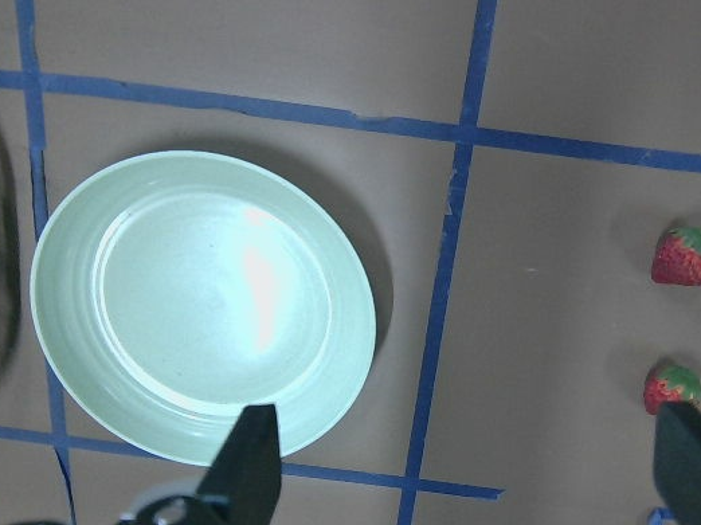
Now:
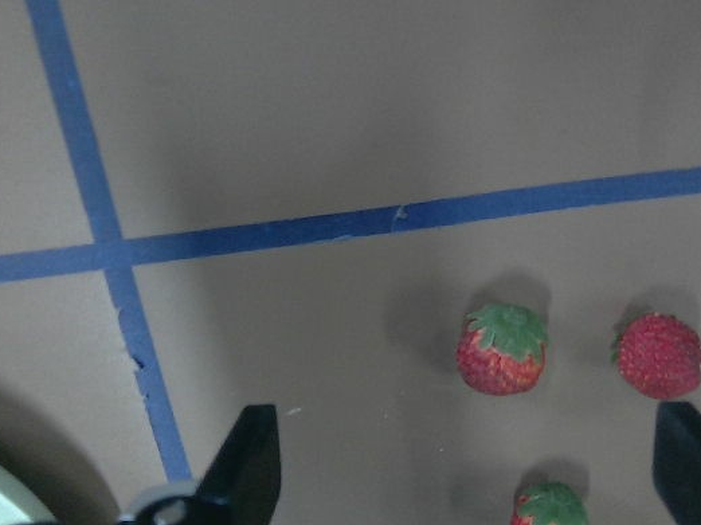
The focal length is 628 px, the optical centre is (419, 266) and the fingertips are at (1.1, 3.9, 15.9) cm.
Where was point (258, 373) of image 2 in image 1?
[518, 238]
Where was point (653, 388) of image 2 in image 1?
out of view
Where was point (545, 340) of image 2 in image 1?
out of view
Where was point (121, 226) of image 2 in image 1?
[479, 117]
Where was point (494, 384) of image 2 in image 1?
[684, 272]
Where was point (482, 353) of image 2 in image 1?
[683, 249]
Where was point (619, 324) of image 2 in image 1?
out of view
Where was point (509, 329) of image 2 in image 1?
out of view
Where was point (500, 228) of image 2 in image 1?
out of view
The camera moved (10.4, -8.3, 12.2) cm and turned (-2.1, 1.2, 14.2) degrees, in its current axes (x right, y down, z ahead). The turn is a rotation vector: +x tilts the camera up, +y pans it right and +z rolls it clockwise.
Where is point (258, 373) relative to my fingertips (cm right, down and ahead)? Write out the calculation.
Same point in image 1: (518, 238)
Lens distortion: small
Corrected for the turn = (518, 238) rotated by (2.1, -1.2, -14.2) degrees = (492, 193)
Disparity in x = 492 - 258 = 234 px
Pixels from centre = 492 - 419 = 73 px
Depth = (focal length * move right - pixels from centre * move ahead) / disparity = (628 * 10.4 - 73 * 12.2) / 234 = (6531.2 - 890.6) / 234 = 5640.6 / 234 = 24.1 cm
Right of the camera = (x - centre x) * depth / focal length = (258 - 419) * 24.1 / 628 = -6.2 cm
Down from the camera = (y - centre y) * depth / focal length = (373 - 266) * 24.1 / 628 = 4.1 cm
From the fingertips = (right, down, depth) - fingertips = (-6.2, 4.1, 24.1) - (1.1, 3.9, 15.9) = (-7.3, 0.2, 8.2) cm
Between the fingers? no
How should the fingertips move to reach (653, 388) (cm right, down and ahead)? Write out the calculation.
Same point in image 1: out of view, so can't triangulate
Estimated depth ~ 22.5 cm
Right of the camera = (x - centre x) * depth / focal length = (653 - 419) * 22.5 / 628 = 8.4 cm
Down from the camera = (y - centre y) * depth / focal length = (388 - 266) * 22.5 / 628 = 4.4 cm
From the fingertips = (right, down, depth) - fingertips = (8.4, 4.4, 22.5) - (1.1, 3.9, 15.9) = (7.3, 0.5, 6.6) cm
Between the fingers? no
